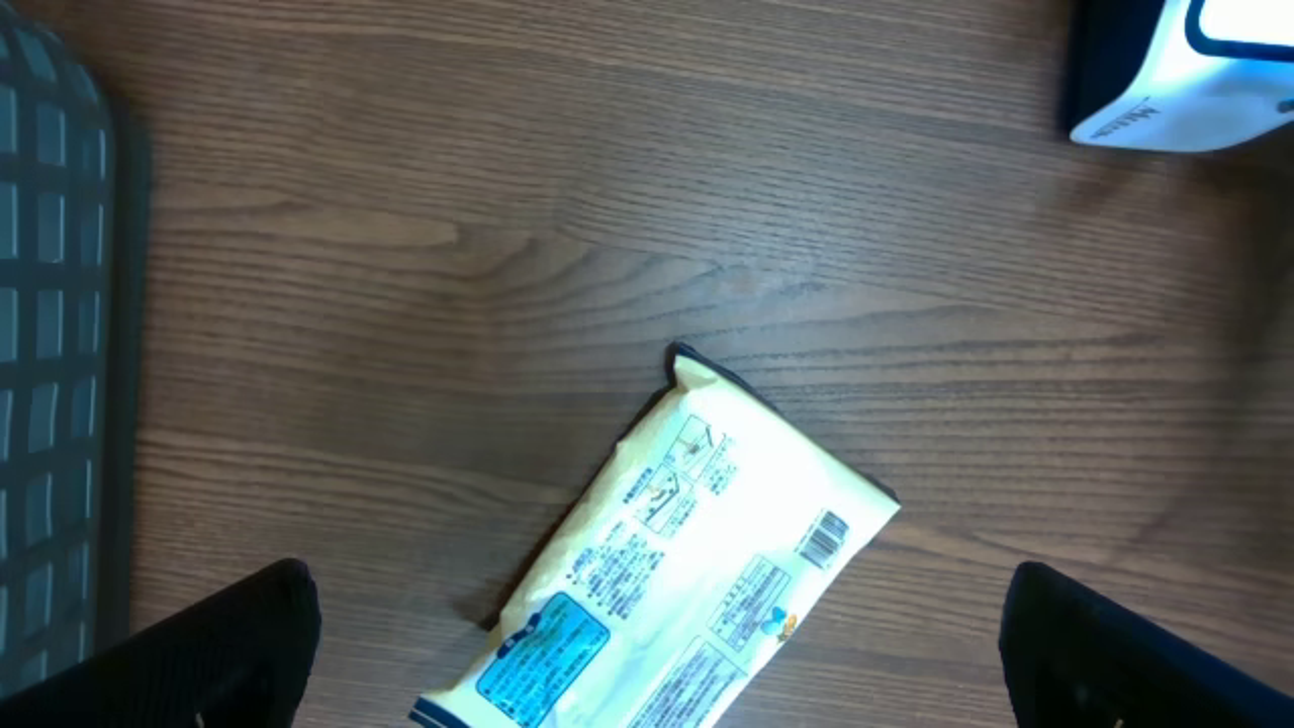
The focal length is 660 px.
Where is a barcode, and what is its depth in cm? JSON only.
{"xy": [823, 542], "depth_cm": 30.8}
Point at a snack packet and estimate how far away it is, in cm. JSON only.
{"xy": [720, 522], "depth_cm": 31.8}
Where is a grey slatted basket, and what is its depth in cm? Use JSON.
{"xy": [73, 142], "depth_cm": 25.4}
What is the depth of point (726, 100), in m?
0.332
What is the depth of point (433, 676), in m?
0.346
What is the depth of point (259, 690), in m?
0.081
